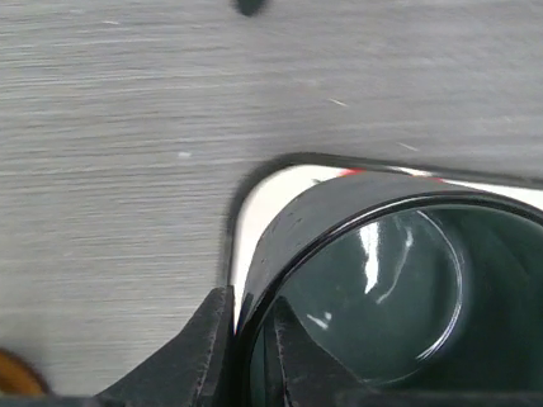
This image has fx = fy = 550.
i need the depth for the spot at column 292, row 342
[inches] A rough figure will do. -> 4 inches
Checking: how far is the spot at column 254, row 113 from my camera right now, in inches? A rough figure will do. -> 13 inches
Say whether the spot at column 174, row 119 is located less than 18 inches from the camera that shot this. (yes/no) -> yes
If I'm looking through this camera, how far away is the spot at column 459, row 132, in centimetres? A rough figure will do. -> 33 centimetres
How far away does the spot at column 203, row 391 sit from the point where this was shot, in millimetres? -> 77 millimetres
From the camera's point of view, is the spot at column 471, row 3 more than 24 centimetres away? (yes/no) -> yes
